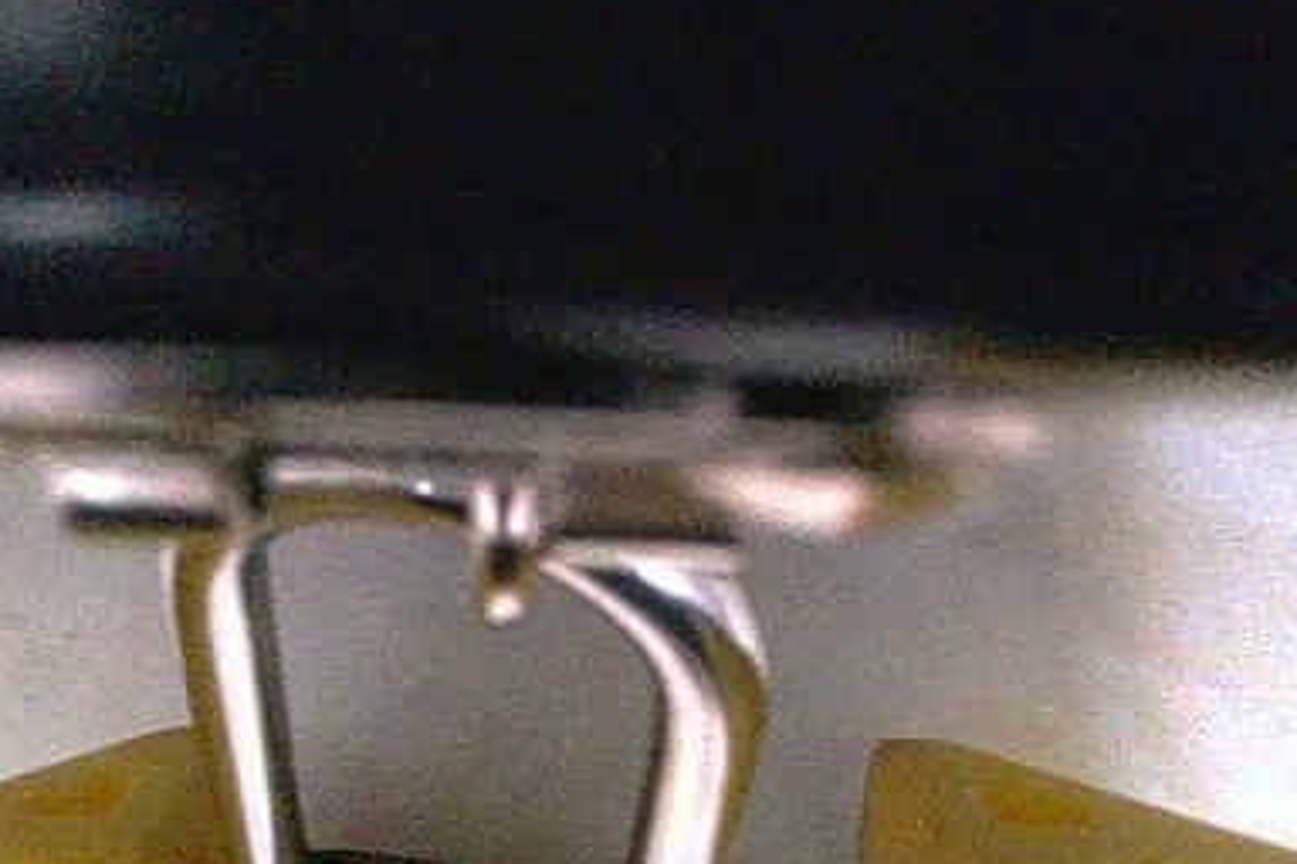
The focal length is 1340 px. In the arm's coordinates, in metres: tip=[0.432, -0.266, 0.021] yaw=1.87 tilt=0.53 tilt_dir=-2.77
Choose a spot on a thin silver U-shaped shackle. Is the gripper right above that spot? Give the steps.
Thin silver U-shaped shackle: pixel (252, 760)
Where the gripper would land: (557, 780)
Offset right in the image ≈ -0.018 m
Offset up in the image ≈ 0.007 m
Image right, in the arm's axes = (cos(yaw), sin(yaw)) = (cos(1.87), sin(1.87)) = (-0.295, 0.956)
Image up, in the arm's axes = (-sin(yaw), cos(yaw)) = (-0.956, -0.295)
Move = offset right × image right + offset up × image up = -0.018 × (-0.295, 0.956) + 0.007 × (-0.956, -0.295) = (-0.001, -0.019) m
Goal = tip + move = (0.432, -0.266) + (-0.001, -0.019) = (0.431, -0.285) m
Distance to move = √((-0.001)² + (-0.019)²) = 0.019 m
Lined up (within 0.02 m)? 0.019 < 0.02, so yes
